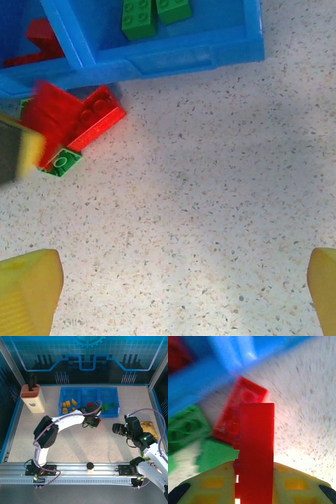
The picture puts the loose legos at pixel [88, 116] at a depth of 29.4 cm.
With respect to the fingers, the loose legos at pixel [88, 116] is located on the left.
